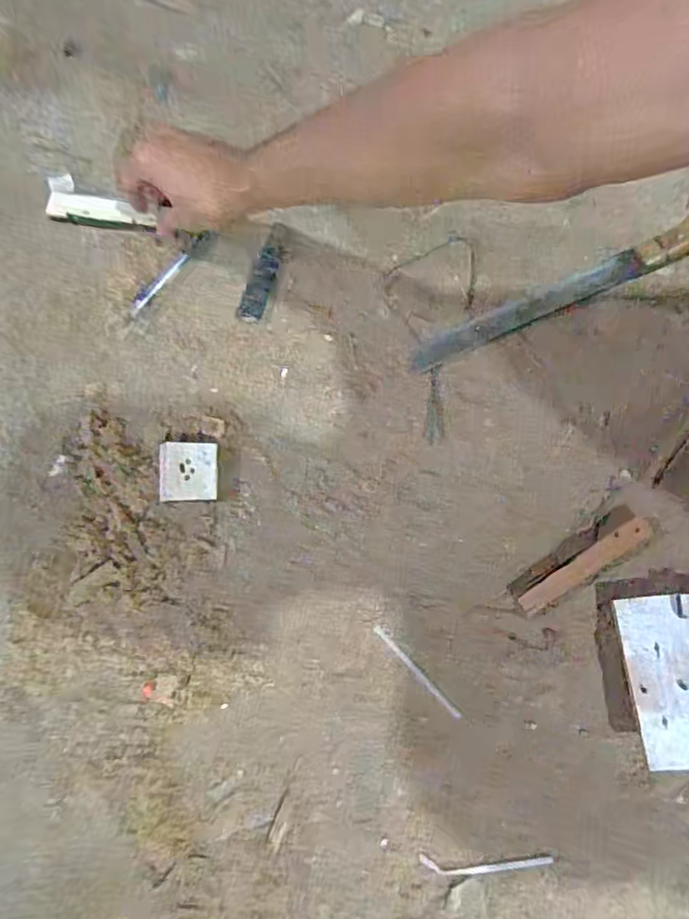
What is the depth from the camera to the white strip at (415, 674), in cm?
46.8
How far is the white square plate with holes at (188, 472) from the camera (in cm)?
49.0
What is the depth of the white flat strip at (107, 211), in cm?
53.9
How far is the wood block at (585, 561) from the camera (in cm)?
46.5
